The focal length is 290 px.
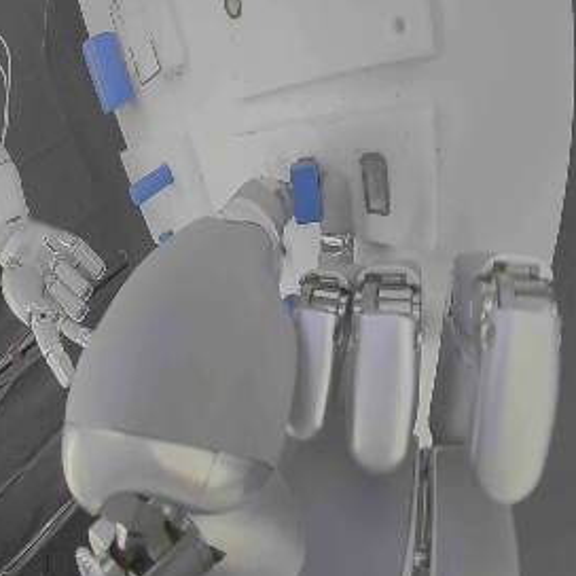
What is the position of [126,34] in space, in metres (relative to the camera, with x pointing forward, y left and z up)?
(0.162, 0.124, 0.153)

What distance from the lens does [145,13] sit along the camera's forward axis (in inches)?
5.29

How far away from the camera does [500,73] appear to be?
0.071 m

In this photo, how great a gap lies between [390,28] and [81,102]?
1.691 ft

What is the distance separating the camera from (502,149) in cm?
8.4

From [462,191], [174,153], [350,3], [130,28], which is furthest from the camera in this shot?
[174,153]

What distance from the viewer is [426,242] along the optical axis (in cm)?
11.9

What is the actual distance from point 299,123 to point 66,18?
17.14 inches

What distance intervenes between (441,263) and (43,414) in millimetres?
1337

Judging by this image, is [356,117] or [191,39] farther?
[191,39]

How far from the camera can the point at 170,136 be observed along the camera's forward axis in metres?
0.206

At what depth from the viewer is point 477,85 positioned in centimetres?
7.9

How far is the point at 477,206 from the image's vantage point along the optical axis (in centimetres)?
10.2

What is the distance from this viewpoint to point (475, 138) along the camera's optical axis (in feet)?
0.293

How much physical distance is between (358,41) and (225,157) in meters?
0.125

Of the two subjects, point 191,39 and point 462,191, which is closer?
point 462,191

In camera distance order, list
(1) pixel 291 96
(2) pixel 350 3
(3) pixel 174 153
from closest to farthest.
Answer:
(2) pixel 350 3 → (1) pixel 291 96 → (3) pixel 174 153

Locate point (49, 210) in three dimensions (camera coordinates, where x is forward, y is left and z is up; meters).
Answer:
(0.837, 0.898, 0.205)

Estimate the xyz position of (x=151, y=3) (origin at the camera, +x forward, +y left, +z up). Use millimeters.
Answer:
(133, 87, 145)

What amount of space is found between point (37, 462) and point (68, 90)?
1.161m

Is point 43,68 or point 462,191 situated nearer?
point 462,191

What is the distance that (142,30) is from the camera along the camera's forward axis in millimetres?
145
